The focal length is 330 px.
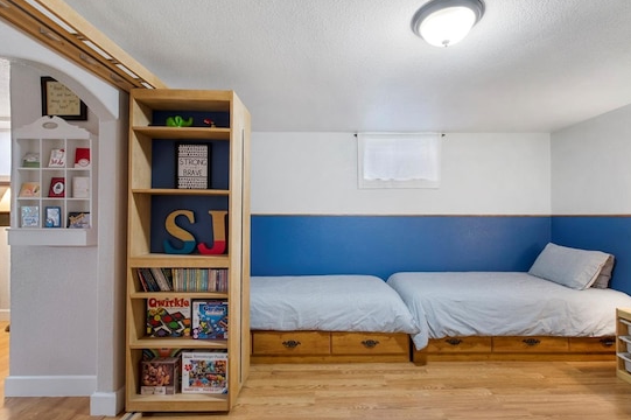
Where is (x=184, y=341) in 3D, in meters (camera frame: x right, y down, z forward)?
(-0.85, 0.85, 2.18)

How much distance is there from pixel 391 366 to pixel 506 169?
269 cm

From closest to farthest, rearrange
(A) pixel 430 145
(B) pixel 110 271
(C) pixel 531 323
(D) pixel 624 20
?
(D) pixel 624 20
(B) pixel 110 271
(C) pixel 531 323
(A) pixel 430 145

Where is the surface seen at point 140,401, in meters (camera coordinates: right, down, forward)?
(-1.10, 1.21, 2.13)

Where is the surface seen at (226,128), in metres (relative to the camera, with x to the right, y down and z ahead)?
(-0.58, -0.53, 2.20)

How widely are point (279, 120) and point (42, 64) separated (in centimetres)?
207

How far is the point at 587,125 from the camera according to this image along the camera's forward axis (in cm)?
333

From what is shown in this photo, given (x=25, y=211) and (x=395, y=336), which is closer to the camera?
(x=25, y=211)

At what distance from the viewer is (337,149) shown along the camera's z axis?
3898 millimetres

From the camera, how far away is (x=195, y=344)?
2.14m

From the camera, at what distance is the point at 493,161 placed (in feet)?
12.7

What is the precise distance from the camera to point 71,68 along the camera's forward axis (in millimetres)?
1752

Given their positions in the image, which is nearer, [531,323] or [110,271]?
[110,271]

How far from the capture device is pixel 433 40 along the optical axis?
1.66m

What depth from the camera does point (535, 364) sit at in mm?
2726

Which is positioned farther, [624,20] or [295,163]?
[295,163]

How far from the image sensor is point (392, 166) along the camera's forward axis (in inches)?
152

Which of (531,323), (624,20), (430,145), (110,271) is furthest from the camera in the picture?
(430,145)

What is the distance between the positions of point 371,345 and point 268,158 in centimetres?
232

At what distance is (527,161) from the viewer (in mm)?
3871

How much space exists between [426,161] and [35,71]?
11.8 feet

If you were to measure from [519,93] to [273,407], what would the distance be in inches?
117

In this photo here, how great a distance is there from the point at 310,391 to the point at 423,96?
2.45 m
